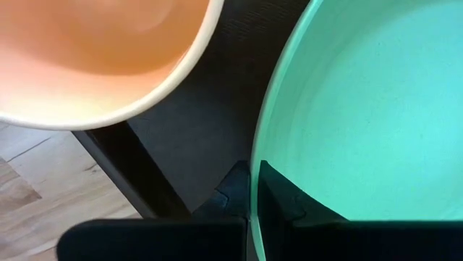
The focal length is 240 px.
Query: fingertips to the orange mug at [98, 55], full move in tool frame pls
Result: Left: 0.083 meters, up: 0.052 meters, forward: 0.035 meters
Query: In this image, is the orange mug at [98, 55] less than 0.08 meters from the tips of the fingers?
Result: No
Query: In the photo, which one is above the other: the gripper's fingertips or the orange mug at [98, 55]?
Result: The orange mug at [98, 55]
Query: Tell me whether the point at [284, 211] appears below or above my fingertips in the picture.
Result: Below
